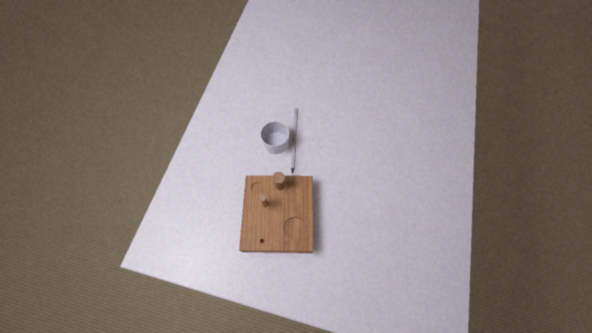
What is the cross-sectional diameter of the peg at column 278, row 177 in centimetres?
2.0
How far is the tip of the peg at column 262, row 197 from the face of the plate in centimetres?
3.7
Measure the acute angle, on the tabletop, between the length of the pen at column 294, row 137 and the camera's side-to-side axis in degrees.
87
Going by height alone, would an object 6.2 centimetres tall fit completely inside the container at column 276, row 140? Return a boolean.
false
